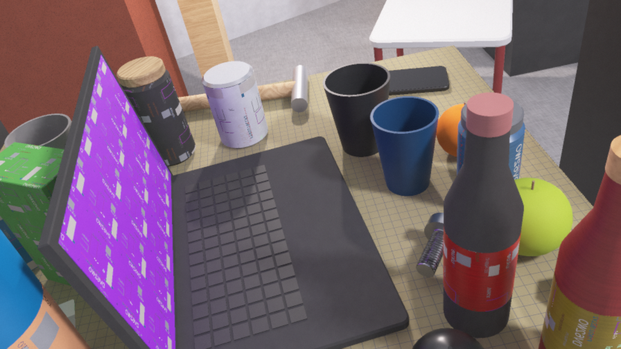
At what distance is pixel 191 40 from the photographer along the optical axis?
199.5 centimetres

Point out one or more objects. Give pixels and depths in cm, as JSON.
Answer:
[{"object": "can", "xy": [235, 104], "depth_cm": 71.3}, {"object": "cup", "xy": [356, 106], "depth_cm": 63.9}, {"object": "jar", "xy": [158, 107], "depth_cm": 69.4}, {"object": "bottle", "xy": [482, 223], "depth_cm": 38.0}]

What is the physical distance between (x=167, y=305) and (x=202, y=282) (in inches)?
2.19

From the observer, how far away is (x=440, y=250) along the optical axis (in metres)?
0.522

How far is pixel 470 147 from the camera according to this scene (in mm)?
361

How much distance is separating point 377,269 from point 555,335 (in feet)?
0.614

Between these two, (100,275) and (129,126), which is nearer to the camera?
(100,275)

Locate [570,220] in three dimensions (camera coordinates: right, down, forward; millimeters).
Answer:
(251, 44, 494)

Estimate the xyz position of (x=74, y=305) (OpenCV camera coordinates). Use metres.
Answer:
(-0.264, 0.147, 0.574)

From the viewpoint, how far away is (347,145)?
2.290 ft

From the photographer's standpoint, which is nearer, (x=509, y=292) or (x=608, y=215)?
(x=608, y=215)

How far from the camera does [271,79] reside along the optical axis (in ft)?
8.358

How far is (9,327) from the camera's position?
344mm

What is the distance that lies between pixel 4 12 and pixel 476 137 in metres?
1.698

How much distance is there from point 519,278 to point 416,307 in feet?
0.353

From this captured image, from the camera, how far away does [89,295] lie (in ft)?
1.202

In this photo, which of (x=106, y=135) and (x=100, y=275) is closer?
(x=100, y=275)

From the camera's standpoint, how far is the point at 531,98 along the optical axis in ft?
6.780
